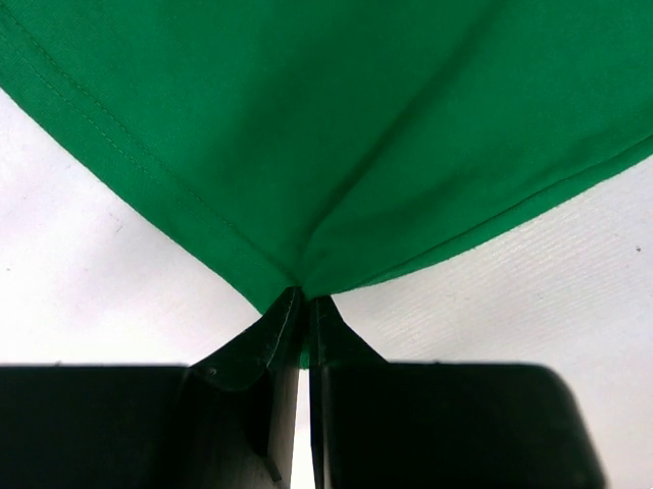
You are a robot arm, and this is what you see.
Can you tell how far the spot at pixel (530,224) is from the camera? 14.8 centimeters.
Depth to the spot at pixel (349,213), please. 14.8 centimeters.
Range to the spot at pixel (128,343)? 18.7 centimeters.
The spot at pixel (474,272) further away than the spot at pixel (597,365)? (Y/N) N.
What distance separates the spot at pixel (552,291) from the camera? 16.5 centimeters.
